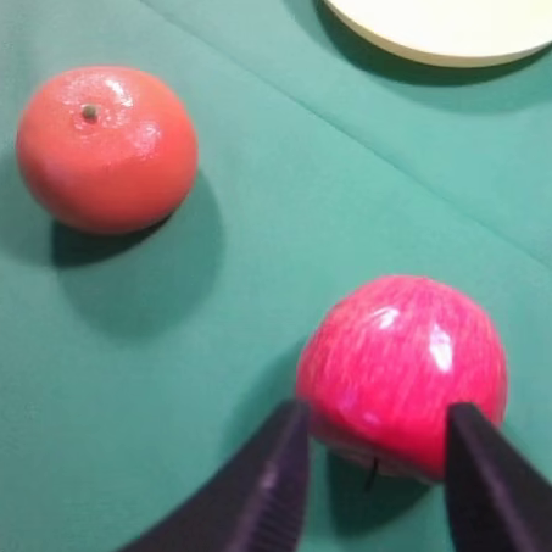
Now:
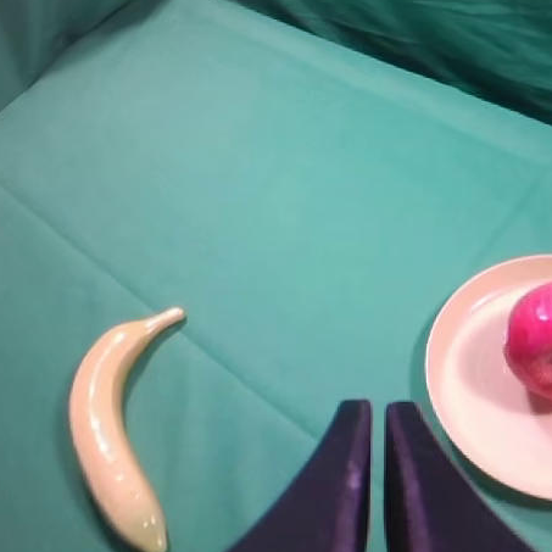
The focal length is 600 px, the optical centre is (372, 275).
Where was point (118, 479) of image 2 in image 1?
out of view
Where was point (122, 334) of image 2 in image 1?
out of view
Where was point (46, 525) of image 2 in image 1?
out of view
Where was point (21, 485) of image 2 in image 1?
out of view
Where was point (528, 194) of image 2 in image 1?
out of view
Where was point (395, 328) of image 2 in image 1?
out of view
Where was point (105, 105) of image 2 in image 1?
out of view
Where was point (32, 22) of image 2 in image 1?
out of view
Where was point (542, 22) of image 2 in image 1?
out of view
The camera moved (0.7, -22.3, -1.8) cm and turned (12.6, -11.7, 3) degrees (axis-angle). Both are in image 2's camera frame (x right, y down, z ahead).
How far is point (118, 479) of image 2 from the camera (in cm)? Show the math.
Match in image 1: out of view, so can't triangulate
Depth ~ 39.6 cm
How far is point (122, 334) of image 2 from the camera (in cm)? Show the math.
Match in image 1: out of view, so can't triangulate
Depth ~ 47.5 cm
